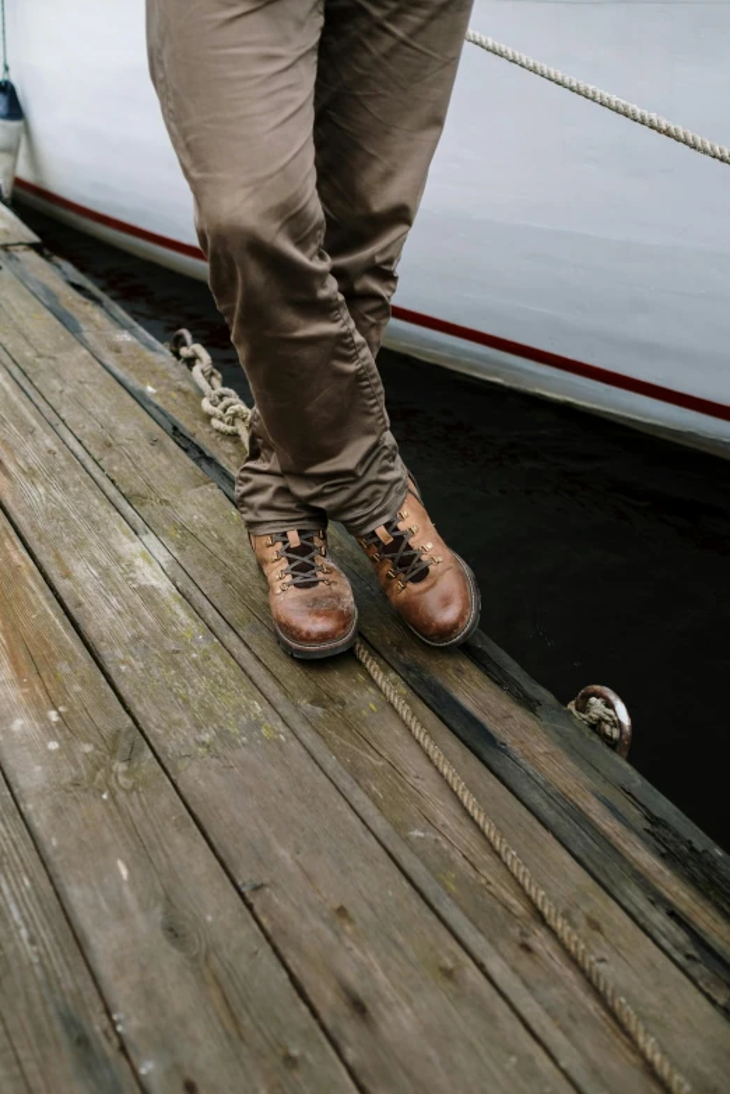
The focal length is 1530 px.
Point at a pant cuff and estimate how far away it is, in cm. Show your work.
Position in the image: (285, 527)
Edges: (246, 528), (326, 524)
Size in the image = sqrt((326 - 246)^2 + (528 - 524)^2) = 80 px
Actual size ≈ 10.5 cm
Distance from the camera = focal length * actual size / size in the image = 1530 * 10.5 / 80 = 200.8 cm
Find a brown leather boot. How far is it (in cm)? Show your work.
Position in the image: (424, 576)
Edges: (392, 520), (462, 642)
Size in the image = sqrt((462 - 392)^2 + (642 - 520)^2) = 141 px
Actual size ≈ 18.3 cm
Distance from the camera = focal length * actual size / size in the image = 1530 * 18.3 / 141 = 198.6 cm
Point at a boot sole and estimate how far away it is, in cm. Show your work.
Position in the image: (471, 614)
Edges: (445, 648), (474, 577)
Size in the image = sqrt((474 - 445)^2 + (648 - 577)^2) = 77 px
Actual size ≈ 10.0 cm
Distance from the camera = focal length * actual size / size in the image = 1530 * 10.0 / 77 = 198.7 cm
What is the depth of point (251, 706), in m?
1.885
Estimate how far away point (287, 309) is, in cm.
180.2
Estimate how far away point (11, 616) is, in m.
1.994
